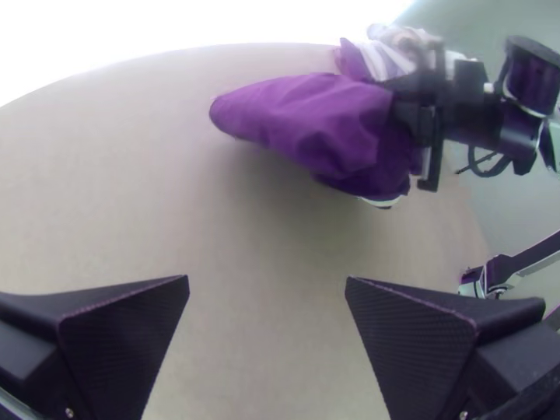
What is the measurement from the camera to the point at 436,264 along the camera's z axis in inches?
18.49

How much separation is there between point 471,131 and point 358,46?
1.559 ft

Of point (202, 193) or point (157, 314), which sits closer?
point (157, 314)

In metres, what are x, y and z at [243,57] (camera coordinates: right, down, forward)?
(-0.061, -0.266, 0.412)

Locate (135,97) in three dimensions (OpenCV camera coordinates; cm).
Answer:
(-18.7, -14.9, 29.3)

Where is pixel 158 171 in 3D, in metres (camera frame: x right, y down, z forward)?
(-0.136, -0.044, 0.278)

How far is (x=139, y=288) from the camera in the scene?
7.1 cm

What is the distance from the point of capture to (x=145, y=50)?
1.066 ft

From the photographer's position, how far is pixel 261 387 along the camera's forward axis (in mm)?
246

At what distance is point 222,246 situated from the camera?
28.5 centimetres

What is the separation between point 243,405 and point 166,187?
0.837 ft

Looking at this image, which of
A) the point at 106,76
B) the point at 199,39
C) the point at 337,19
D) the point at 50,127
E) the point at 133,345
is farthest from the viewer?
the point at 337,19

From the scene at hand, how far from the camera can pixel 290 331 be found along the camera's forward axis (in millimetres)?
286

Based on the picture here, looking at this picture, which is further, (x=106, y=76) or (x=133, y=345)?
(x=106, y=76)

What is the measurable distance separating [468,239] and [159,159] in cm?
72.6

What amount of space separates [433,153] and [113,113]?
35.9cm

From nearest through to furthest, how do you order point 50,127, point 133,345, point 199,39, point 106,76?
point 133,345 → point 50,127 → point 106,76 → point 199,39

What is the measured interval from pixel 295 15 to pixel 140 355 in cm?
76.3

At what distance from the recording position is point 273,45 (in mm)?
467

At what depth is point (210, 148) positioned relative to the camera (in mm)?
320

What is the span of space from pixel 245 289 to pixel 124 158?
20.1 cm

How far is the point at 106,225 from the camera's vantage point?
0.23 metres

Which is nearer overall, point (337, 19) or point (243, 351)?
point (243, 351)
